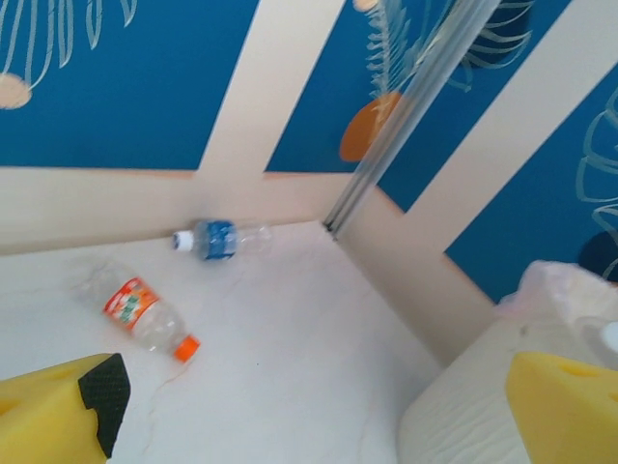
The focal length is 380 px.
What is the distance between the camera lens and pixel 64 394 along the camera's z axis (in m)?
0.073

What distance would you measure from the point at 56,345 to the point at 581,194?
2.414 feet

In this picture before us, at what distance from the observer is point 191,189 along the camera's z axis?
1.911ft

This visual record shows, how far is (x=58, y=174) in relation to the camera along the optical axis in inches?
17.32

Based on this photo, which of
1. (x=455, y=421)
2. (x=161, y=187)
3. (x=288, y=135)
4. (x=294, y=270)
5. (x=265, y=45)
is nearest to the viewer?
(x=455, y=421)

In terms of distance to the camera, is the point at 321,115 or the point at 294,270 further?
the point at 294,270

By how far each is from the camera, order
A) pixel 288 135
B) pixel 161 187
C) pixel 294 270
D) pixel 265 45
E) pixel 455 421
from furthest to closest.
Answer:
pixel 294 270 > pixel 288 135 > pixel 161 187 > pixel 265 45 > pixel 455 421

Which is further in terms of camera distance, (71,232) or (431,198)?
(431,198)

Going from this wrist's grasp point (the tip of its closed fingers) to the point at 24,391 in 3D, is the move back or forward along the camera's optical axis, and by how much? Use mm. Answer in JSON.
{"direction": "back", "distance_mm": 22}

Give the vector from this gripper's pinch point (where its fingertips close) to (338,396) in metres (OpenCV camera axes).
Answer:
(0.039, 0.199, 0.442)

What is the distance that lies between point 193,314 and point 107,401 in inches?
18.14

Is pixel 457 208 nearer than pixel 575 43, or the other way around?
pixel 575 43

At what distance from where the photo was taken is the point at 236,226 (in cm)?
62.3

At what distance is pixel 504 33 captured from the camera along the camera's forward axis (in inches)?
24.69

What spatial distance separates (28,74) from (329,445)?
1.714ft

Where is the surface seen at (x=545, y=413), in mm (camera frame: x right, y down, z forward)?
(50, 38, 80)

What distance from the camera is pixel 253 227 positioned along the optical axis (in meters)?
0.641

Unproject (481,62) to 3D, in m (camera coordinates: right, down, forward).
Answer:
(0.300, -0.295, 0.657)

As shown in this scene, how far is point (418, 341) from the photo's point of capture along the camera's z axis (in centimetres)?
70.7

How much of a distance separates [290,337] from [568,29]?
626mm

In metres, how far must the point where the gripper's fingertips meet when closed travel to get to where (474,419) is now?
0.398

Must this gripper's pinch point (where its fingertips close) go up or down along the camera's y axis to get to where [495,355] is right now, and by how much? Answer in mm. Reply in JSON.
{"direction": "down", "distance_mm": 98}

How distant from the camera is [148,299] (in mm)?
442

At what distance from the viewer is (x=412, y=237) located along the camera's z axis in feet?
2.577

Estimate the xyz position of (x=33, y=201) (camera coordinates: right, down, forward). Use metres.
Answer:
(-0.327, -0.035, 0.444)

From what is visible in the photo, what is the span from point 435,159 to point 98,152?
573 mm

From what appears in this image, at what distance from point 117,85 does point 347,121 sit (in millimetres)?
392
